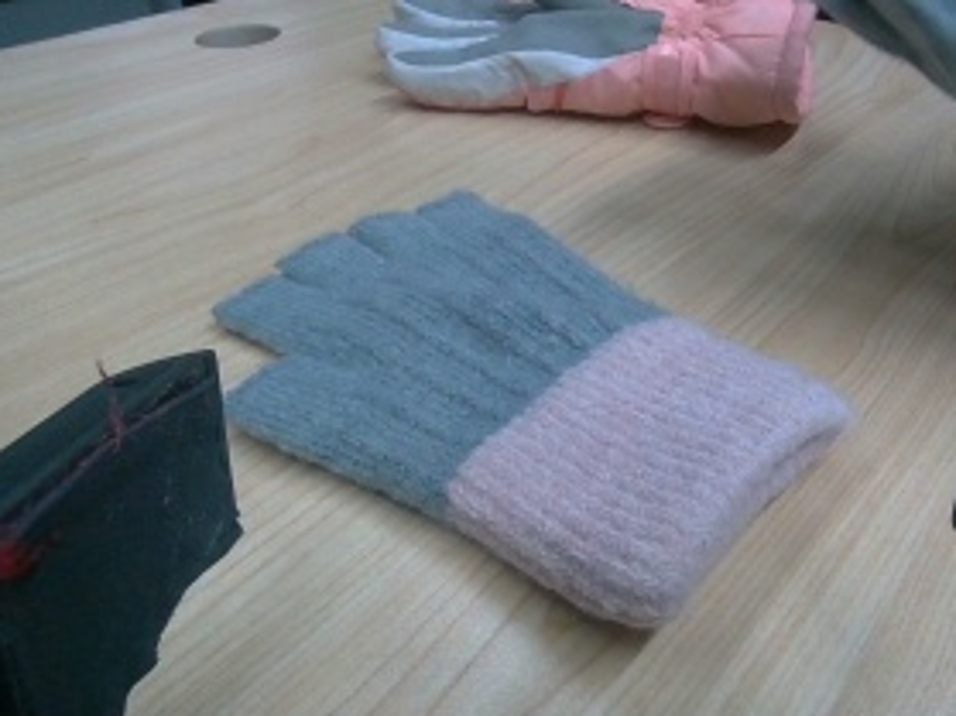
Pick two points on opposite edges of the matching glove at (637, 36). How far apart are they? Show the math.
Physical size ~ 19.4 cm
Endpoints: (393, 21), (807, 47)
Size in the image = sqrt((807 - 393)**2 + (47 - 21)**2) = 415 px
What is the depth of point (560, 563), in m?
0.136
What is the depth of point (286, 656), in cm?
13.6
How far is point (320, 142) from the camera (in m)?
0.319
